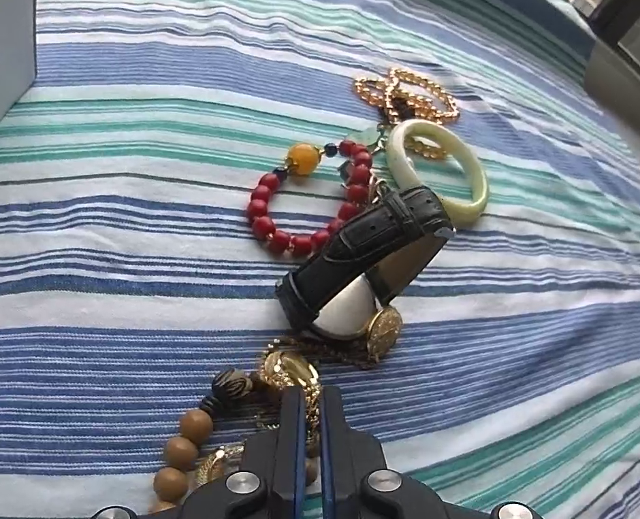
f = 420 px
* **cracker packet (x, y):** No cracker packet in this image.
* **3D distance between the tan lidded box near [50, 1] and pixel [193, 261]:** Not in this picture.
